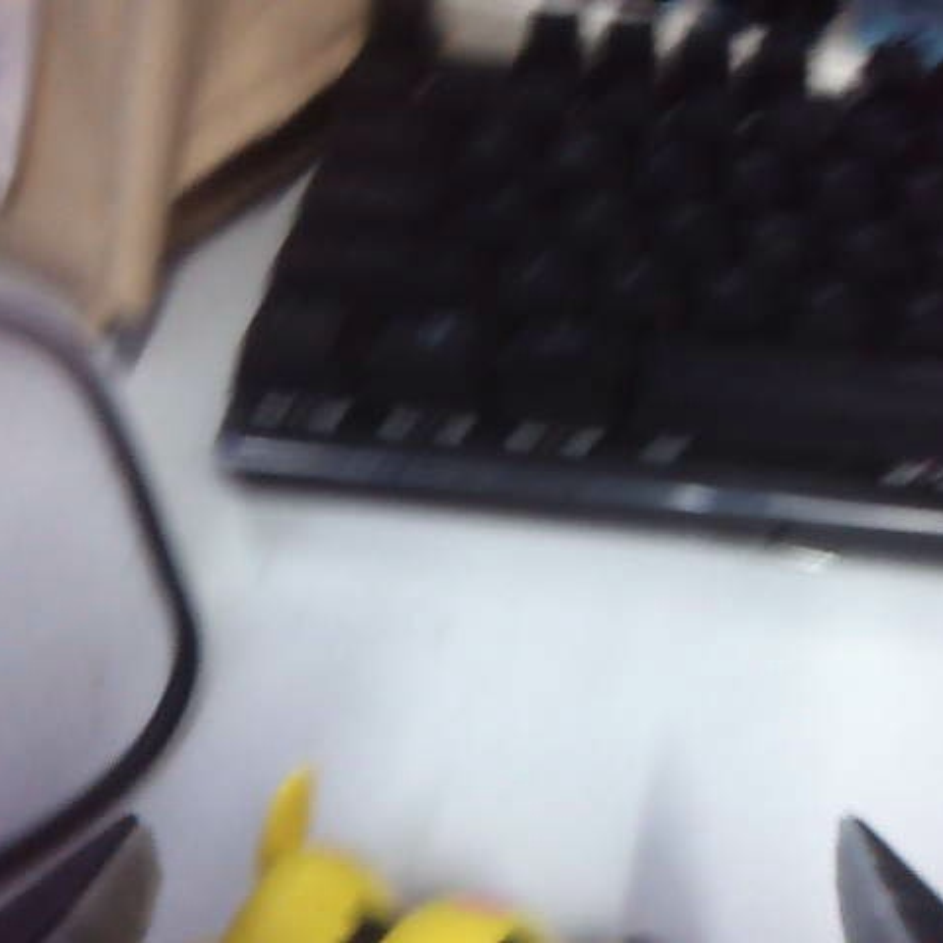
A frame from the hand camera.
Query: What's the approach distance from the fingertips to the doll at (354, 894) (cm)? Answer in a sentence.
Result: The approach depth from the fingertips to the doll at (354, 894) is about 1.8 cm.
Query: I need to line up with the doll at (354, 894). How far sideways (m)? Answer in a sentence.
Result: The lateral move that lines the hand up with the doll at (354, 894) is 0.023 m to the left.
